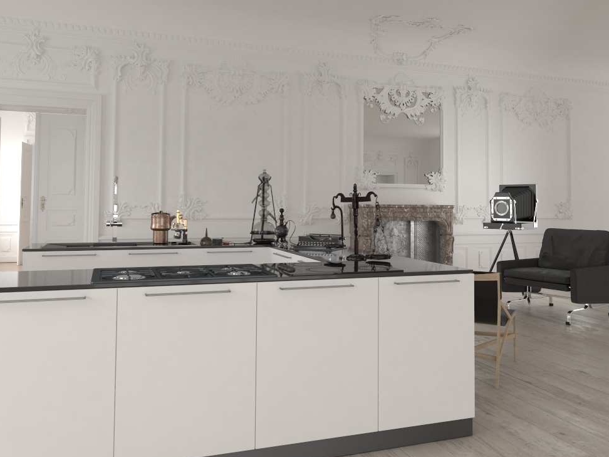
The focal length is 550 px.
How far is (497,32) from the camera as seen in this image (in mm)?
8021

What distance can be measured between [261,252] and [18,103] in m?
4.05

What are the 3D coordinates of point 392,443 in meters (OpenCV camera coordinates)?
(0.45, 1.08, 2.91)

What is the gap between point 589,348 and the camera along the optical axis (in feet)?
16.1

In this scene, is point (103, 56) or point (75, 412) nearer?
point (75, 412)

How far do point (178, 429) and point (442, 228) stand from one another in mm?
6389

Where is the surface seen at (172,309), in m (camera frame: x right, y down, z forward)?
(-0.58, 0.36, 2.50)

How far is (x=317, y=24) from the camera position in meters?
7.60

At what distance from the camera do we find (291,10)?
7.17 metres

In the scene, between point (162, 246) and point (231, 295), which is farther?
point (162, 246)

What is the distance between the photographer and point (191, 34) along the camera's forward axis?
23.9 ft

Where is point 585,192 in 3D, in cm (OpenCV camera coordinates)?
(493, -63, 968)

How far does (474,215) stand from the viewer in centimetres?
891

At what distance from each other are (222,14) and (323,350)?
5751mm

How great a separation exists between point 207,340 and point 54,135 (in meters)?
5.84

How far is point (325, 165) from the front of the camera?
26.3ft

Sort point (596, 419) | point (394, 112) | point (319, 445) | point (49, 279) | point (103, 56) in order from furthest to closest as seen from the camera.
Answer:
1. point (394, 112)
2. point (103, 56)
3. point (596, 419)
4. point (319, 445)
5. point (49, 279)

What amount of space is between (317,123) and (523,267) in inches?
133

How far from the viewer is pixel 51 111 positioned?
23.3 ft

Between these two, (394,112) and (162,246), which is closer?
(162,246)

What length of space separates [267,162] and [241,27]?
1.89 metres

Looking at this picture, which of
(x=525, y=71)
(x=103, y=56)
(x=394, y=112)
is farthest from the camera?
(x=525, y=71)

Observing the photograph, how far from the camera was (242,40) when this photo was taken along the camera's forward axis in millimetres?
7510
